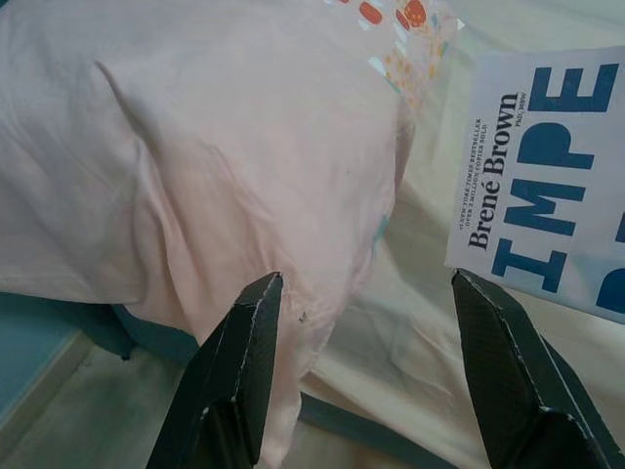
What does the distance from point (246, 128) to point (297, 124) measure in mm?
33

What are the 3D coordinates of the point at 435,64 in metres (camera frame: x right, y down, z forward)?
(0.140, -0.204, 0.468)

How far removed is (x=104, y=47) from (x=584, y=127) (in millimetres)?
272

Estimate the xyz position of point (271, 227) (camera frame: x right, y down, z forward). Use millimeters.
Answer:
(-24, -5, 210)

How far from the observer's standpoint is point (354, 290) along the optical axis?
248 millimetres

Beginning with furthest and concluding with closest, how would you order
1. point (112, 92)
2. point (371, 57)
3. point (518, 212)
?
point (371, 57) > point (518, 212) > point (112, 92)

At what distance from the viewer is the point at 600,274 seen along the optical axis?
224mm

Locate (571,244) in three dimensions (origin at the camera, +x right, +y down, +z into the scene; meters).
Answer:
(0.150, 0.005, 0.234)

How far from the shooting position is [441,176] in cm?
42.0

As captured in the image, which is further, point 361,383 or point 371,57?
point 361,383

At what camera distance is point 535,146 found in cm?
24.1

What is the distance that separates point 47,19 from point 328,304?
242 millimetres

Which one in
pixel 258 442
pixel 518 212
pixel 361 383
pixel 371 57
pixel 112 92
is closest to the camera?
pixel 258 442

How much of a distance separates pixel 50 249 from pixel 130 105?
0.443 feet

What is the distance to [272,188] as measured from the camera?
0.702 feet

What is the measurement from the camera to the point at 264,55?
0.808 feet

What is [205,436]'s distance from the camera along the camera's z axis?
6.5cm

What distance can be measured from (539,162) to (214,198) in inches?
7.64

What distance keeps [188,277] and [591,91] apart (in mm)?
249

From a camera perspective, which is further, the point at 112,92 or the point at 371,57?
the point at 371,57

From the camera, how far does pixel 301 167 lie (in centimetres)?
22.7

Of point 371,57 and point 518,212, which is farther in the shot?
point 371,57

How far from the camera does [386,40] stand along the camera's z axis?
1.089ft
